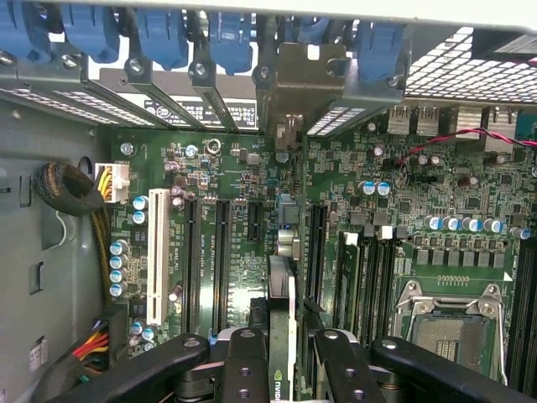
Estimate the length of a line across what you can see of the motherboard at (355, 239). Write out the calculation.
Actual span ≈ 27.3 cm
Edges: (113, 222), (519, 251)
Apparent span = √((519 − 113)² + (251 − 222)²) = 407 px
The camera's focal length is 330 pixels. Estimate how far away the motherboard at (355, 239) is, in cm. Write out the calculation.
Depth = focal length × actual span / apparent span = 330 × 27.3 / 407 = 22.1 cm
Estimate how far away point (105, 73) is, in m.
0.106
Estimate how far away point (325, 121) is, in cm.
15.3
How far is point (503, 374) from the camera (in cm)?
22.6
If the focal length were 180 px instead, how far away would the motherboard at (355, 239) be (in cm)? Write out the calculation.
Depth = focal length × actual span / apparent span = 180 × 27.3 / 407 = 12.1 cm
